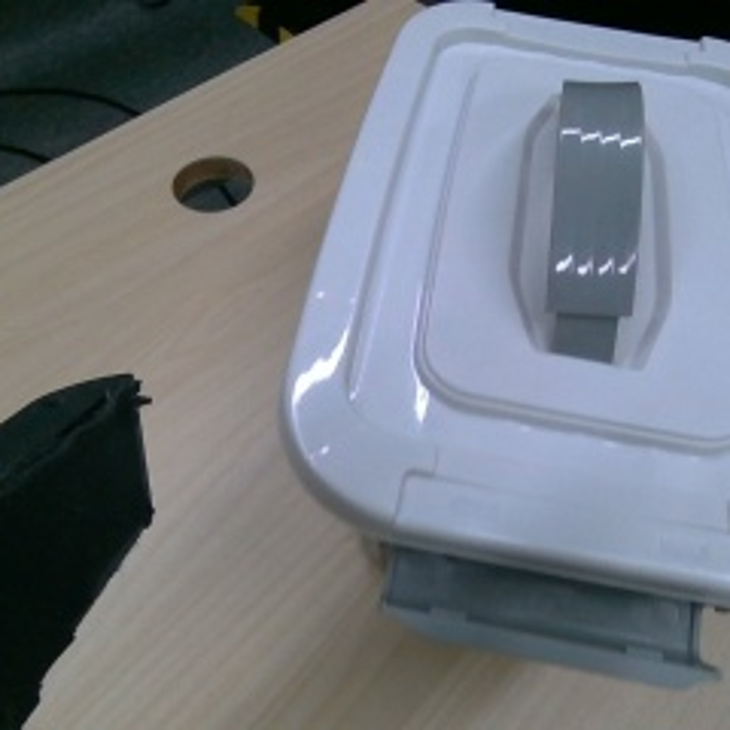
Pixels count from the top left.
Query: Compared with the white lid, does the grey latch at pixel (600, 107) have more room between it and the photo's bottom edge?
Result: yes
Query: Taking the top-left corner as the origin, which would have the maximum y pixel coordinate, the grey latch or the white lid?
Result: the white lid
